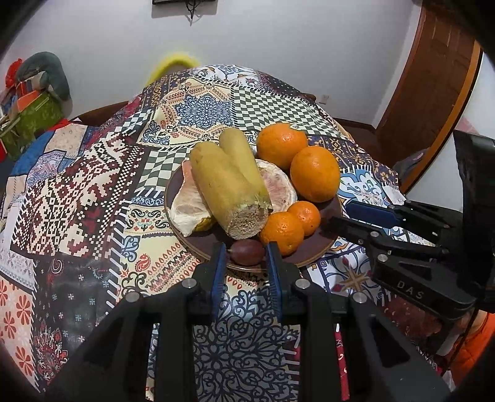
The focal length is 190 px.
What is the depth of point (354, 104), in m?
1.565
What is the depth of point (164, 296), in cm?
6.8
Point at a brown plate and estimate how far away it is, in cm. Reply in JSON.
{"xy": [312, 247], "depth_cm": 15.9}
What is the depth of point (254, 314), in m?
0.131
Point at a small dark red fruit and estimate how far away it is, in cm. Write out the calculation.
Location: (247, 255)
Edges: (245, 239), (248, 266)
Size in pixels = √((248 - 245)² + (266 - 239)²) = 27 px
Actual size ≈ 2.0 cm
Depth = focal length × actual size / size in pixels = 190 × 2.0 / 27 = 14.1 cm
